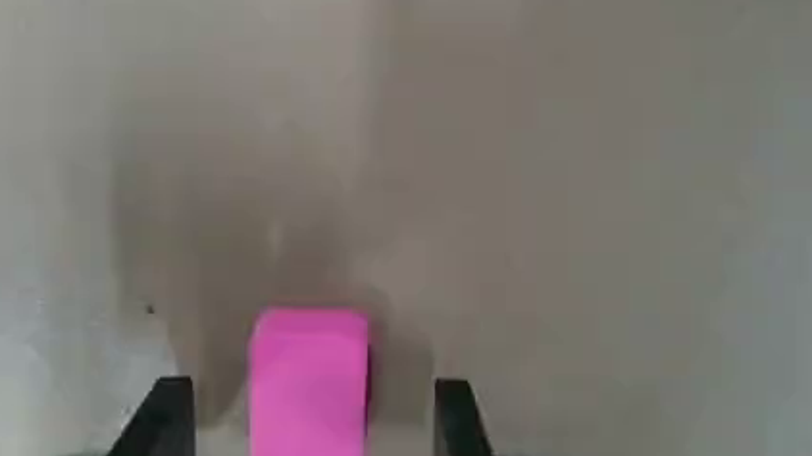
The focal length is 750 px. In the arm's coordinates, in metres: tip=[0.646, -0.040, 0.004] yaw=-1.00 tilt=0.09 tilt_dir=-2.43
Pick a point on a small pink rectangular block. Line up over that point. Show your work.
Small pink rectangular block: pixel (306, 353)
Where the gripper would land: (315, 412)
Gap right in the picture ≈ -0.001 m
Gap up in the picture ≈ 0.017 m
Picture right, in the arm's axes = (cos(yaw), sin(yaw)) = (cos(-1.00), sin(-1.00)) = (0.540, -0.841)
Picture up, in the arm's axes = (-sin(yaw), cos(yaw)) = (0.841, 0.540)
Move = gap right × picture right + gap up × picture up = -0.001 × (0.540, -0.841) + 0.017 × (0.841, 0.540) = (0.014, 0.010) m
New position = tip + move = (0.646, -0.040) + (0.014, 0.010) = (0.660, -0.030) m
Distance to move = √(0.014² + 0.010²) = 0.017 m
Lined up before moving (within 0.02 m)? 0.017 < 0.02, so yes
